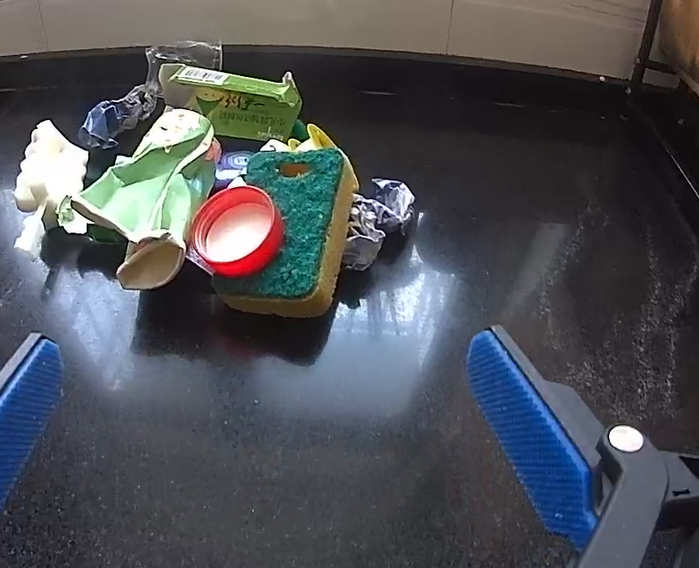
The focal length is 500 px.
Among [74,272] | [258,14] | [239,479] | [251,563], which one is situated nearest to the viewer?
[251,563]

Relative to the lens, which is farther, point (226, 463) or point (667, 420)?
point (667, 420)

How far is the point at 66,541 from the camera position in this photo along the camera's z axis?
0.187 meters

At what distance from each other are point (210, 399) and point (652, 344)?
0.278 m

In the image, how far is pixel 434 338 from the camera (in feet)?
0.948

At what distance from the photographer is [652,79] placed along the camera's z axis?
44.0 centimetres

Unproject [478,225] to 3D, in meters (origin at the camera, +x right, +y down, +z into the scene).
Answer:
(0.095, -0.040, 0.356)

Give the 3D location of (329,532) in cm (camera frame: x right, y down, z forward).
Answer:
(-0.5, 11.6, 21.1)

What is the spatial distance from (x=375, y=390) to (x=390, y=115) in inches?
11.25

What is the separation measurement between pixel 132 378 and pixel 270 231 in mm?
112

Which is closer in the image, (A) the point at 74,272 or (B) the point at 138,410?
(B) the point at 138,410

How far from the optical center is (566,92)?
0.469 meters

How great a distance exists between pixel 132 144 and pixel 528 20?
40.5 centimetres

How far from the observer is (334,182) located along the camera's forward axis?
0.279m

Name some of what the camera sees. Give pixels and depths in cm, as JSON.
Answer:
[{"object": "green wrapper", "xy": [155, 194], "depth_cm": 27.8}, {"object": "green box", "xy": [239, 101], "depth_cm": 38.9}, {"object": "red lid", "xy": [239, 228], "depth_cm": 26.9}, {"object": "crumpled silver wrapper", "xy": [380, 215], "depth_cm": 32.4}, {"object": "blue crumpled scrap", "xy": [109, 122], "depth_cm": 38.0}]

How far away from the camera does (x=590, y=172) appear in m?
0.412

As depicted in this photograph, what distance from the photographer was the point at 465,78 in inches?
18.29

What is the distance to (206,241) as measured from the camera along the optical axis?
26.8 cm
